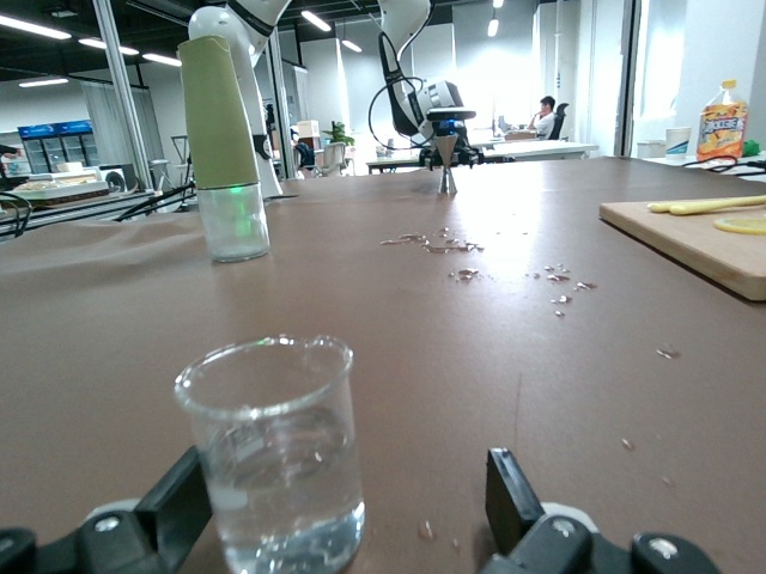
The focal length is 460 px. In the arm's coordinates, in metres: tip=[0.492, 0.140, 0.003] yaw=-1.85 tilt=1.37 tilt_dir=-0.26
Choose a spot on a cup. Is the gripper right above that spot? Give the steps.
Cup: at (285, 475)
Where the gripper would land: (355, 457)
Offset right in the picture ≈ -0.014 m
Offset up in the picture ≈ -0.037 m
Picture right, in the arm's axes = (cos(yaw), sin(yaw)) = (cos(-1.85), sin(-1.85)) = (-0.276, -0.961)
Picture up, in the arm's axes = (-sin(yaw), cos(yaw)) = (0.961, -0.276)
Move = offset right × picture right + offset up × picture up = -0.014 × (-0.276, -0.961) + (-0.037) × (0.961, -0.276) = (-0.032, 0.024) m
New position = tip + move = (0.492, 0.140) + (-0.032, 0.024) = (0.460, 0.164) m
Distance to move = √((-0.032)² + 0.024²) = 0.040 m
Lined up (within 0.02 m)? 0.040 ≥ 0.02, so no
